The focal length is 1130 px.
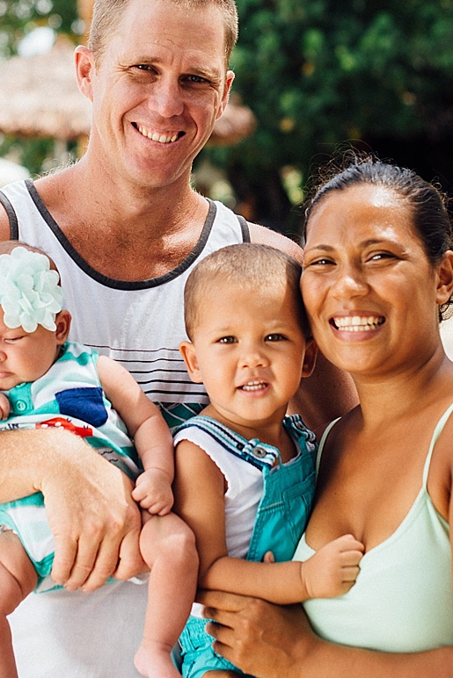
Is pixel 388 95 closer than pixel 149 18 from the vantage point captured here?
No

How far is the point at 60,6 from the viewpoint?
64.3ft

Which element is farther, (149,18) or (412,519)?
(149,18)

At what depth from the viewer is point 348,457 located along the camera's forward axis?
6.98 feet

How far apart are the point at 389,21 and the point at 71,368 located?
15.6 meters

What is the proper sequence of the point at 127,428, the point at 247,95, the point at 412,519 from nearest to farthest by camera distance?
the point at 412,519
the point at 127,428
the point at 247,95

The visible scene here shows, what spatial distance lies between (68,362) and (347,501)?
1.95 ft

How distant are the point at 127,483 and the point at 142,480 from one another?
1.2 inches

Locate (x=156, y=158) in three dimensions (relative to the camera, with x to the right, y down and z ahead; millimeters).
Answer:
(-146, -375, 2328)

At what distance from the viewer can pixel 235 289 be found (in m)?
2.15

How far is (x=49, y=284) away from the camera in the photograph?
2.13 meters

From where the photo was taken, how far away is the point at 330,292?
201 cm

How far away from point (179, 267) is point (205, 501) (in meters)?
0.54

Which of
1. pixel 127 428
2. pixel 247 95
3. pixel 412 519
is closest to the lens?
pixel 412 519

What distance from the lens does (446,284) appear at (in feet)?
6.93

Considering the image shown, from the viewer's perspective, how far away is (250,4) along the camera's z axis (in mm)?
17438

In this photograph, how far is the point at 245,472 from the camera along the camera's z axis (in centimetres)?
211

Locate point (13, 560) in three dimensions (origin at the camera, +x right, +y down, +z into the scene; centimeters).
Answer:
(-38, 39, 207)

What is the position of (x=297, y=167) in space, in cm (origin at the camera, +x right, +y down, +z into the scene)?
(128, -307, 2011)

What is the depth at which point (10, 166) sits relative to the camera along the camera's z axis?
24.2m

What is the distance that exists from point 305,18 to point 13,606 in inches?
630

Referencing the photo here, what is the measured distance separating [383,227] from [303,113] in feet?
51.4

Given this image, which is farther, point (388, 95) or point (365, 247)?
point (388, 95)
